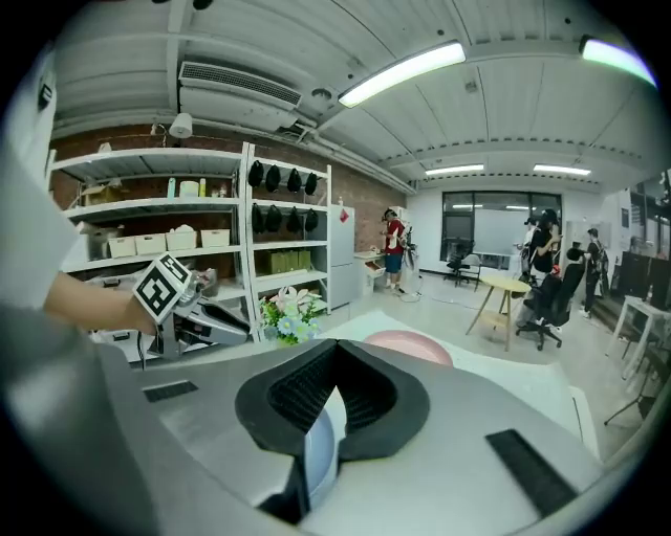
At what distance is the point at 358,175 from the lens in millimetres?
3210

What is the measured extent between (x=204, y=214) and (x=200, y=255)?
1.624ft

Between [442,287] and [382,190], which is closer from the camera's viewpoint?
[442,287]

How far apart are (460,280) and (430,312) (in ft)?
7.677

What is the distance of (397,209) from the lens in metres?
3.928

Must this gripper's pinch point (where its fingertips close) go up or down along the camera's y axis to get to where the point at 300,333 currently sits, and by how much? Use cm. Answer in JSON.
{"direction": "down", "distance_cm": 9.0}

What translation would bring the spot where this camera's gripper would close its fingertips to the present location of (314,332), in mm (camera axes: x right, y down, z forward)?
(-46, 105, 230)

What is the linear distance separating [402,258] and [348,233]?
1296 mm

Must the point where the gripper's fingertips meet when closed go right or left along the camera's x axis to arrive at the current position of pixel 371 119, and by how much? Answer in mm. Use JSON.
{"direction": "right", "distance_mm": 527}

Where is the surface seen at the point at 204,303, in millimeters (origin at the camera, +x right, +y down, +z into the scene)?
(-238, 74, 233)

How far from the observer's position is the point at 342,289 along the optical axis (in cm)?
238.4

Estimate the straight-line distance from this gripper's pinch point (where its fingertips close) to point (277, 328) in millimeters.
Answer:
268

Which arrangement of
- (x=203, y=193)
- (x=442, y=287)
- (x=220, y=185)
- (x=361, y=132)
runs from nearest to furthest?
1. (x=203, y=193)
2. (x=220, y=185)
3. (x=361, y=132)
4. (x=442, y=287)

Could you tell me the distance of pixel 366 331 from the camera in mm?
526

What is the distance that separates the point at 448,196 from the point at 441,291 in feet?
10.173

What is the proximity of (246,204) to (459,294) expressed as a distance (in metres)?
3.868

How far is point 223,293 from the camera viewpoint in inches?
50.11

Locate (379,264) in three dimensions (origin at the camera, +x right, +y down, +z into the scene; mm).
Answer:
(818, 41, 3065)

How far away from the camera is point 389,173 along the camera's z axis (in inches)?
126.55

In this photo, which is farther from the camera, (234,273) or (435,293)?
(435,293)

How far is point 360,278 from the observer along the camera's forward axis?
9.157 feet

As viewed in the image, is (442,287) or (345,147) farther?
(442,287)

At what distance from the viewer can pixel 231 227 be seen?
174.2 centimetres

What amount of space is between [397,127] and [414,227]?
3.432m

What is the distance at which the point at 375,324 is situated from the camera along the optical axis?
1.870 feet

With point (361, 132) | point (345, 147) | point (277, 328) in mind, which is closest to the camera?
point (277, 328)

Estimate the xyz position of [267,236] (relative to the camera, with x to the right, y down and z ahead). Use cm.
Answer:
(-95.7, -36.1, 206.6)
